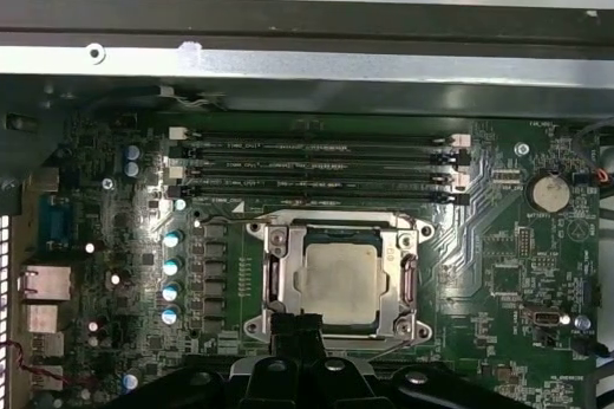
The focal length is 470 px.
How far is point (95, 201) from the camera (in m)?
0.26
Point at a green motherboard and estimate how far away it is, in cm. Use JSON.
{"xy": [169, 199], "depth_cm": 24.3}
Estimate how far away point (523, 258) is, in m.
0.26
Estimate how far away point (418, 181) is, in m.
0.26
